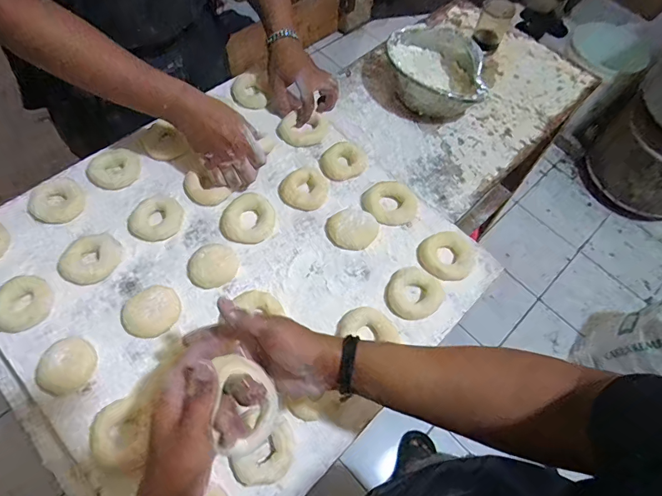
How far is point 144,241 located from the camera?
0.592 metres

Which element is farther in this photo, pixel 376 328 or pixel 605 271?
pixel 605 271

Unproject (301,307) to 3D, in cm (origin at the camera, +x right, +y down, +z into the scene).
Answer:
(-4.0, 8.1, 56.9)

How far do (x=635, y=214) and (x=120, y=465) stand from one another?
1.869 m

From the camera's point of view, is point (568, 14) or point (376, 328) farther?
point (568, 14)

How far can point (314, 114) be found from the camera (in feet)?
2.352

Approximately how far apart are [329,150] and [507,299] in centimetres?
106.0

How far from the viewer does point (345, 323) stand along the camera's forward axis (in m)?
0.559

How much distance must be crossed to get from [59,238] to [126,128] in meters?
0.243

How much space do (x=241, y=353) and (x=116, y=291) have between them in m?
0.251

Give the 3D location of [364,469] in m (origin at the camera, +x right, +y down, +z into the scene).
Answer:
(0.093, 0.622, 1.176)

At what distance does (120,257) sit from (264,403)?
31.7 cm

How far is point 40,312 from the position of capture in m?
0.535

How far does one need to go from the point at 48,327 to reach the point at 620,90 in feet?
6.040

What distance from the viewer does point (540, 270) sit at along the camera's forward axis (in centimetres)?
152.1

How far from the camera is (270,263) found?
598 mm

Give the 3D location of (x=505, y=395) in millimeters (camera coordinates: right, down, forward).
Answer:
(142, 120, 341)

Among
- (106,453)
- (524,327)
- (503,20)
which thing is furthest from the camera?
(524,327)

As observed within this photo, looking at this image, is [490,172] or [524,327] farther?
[524,327]

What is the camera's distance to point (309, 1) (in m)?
1.918

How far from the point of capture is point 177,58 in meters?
0.699

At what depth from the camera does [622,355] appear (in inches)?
47.47

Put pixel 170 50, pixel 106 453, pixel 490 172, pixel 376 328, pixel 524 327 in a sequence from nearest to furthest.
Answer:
pixel 106 453 → pixel 376 328 → pixel 170 50 → pixel 490 172 → pixel 524 327
